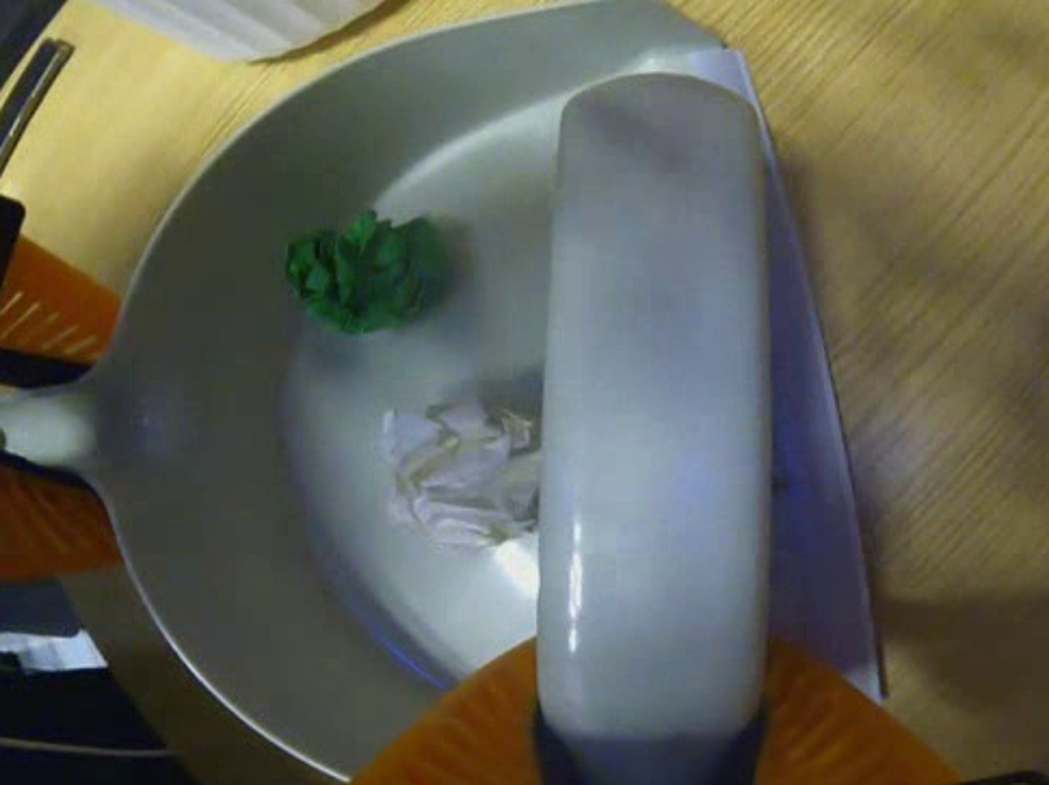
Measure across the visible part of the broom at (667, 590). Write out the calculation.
True span ≈ 3.4 cm
Edge pixels: (540, 588), (769, 592)
Span in pixels = √((769 - 540)² + (592 - 588)²) = 229 px
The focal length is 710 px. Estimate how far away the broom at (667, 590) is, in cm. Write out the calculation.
Distance from the camera = focal length · true span / span in pixels = 710 · 3.4 / 229 = 10.5 cm
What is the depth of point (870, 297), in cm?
17.5
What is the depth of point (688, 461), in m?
0.101
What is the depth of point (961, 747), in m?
0.148
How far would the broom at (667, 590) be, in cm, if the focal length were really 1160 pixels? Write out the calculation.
Distance from the camera = focal length · true span / span in pixels = 1160 · 3.4 / 229 = 17.2 cm
